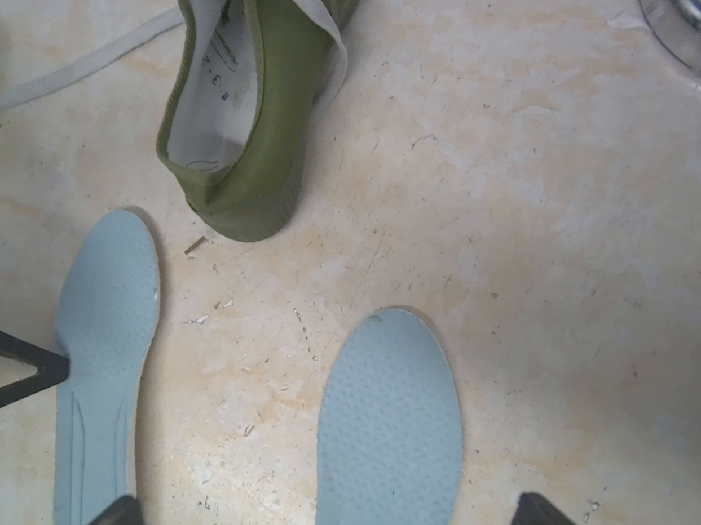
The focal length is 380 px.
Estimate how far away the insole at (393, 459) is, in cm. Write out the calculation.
Physical span ~ 8.0 cm
Opposite edges: (317, 453), (460, 466)
Span in pixels = sqrt((460 - 317)**2 + (466 - 453)**2) = 144 px
Depth = focal length * physical span / span in pixels = 380 * 8.0 / 144 = 21.1 cm
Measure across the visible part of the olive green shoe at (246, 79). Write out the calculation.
Physical span ~ 10.3 cm
Opposite edges: (179, 74), (339, 86)
Span in pixels = sqrt((339 - 179)**2 + (86 - 74)**2) = 160 px
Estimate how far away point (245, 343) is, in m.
0.249
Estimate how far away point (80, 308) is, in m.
0.271
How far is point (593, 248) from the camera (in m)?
0.216
